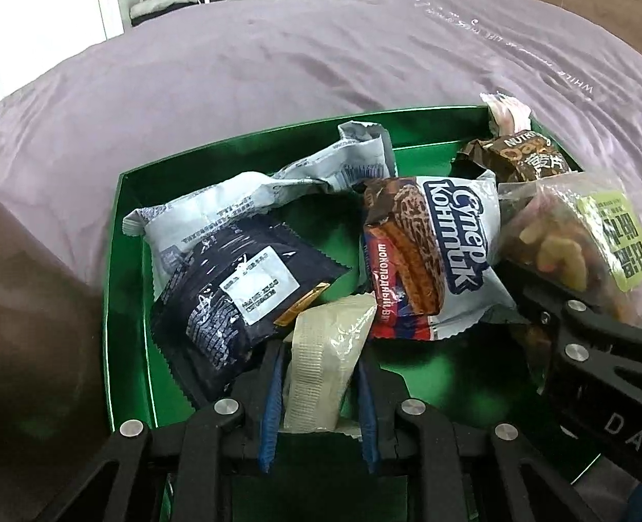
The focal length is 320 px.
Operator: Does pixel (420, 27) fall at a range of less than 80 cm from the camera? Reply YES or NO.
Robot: YES
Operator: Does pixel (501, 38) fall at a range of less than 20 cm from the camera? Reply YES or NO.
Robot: NO
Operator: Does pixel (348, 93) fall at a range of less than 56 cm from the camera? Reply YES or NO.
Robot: YES
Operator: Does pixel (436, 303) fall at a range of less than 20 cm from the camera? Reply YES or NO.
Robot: YES
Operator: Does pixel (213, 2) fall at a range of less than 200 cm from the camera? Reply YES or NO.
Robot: YES
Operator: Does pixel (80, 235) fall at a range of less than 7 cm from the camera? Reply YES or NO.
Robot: NO
